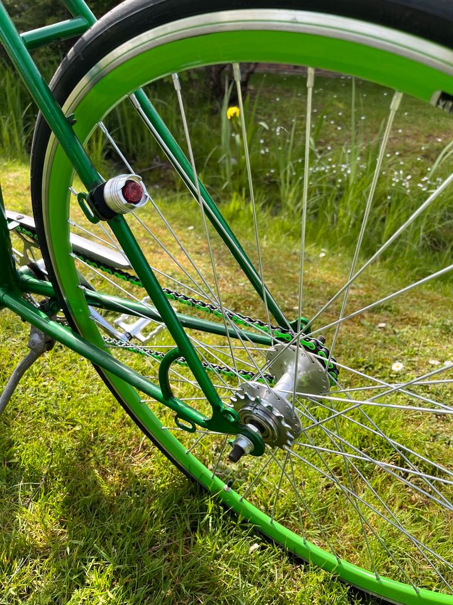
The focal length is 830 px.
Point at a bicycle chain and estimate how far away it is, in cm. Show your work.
Position in the image: (212, 311)
Endpoints: (16, 230), (338, 368)
Size in pixels = √((338 - 16)² + (368 - 230)²) = 350 px
Actual size ≈ 43.0 cm
Depth = focal length · actual size / size in pixels = 830 · 43.0 / 350 = 102.0 cm
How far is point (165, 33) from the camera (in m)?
0.776
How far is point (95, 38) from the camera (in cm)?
81.8
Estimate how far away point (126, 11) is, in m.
0.793
